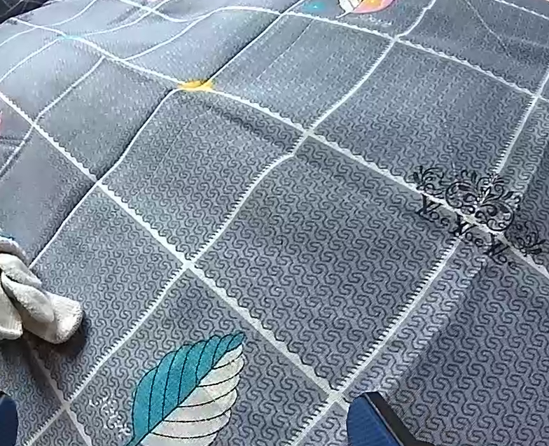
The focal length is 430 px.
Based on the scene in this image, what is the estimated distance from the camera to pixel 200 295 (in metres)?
0.216

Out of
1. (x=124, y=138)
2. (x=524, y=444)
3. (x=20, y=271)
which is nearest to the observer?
(x=524, y=444)

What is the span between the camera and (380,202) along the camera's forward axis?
8.60 inches

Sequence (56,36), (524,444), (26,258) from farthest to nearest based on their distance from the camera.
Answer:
(56,36) > (26,258) > (524,444)

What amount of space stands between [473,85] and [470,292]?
13.6cm

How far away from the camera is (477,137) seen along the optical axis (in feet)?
0.723

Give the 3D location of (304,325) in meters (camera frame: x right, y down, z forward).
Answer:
(0.014, 0.046, 0.193)

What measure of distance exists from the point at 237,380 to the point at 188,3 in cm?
43.3

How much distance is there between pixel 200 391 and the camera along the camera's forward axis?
0.614 feet

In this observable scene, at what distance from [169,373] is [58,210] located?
155mm

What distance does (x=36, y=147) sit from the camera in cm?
30.8

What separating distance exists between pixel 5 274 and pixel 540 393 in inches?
11.30

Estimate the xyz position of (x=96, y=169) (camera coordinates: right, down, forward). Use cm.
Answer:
(-12.4, -4.1, 28.6)

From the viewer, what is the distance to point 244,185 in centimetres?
24.3

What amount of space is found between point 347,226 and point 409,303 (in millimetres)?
50

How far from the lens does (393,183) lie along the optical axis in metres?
0.221

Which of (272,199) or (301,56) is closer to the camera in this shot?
(272,199)

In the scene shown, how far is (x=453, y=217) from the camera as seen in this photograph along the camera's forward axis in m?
0.201

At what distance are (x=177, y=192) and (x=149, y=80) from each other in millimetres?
109

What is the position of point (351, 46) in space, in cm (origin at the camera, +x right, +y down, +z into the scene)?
(6.0, -12.6, 28.9)

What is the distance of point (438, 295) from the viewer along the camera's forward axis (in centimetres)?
18.2

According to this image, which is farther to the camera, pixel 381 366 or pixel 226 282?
pixel 226 282

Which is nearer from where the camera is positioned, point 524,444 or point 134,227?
point 524,444
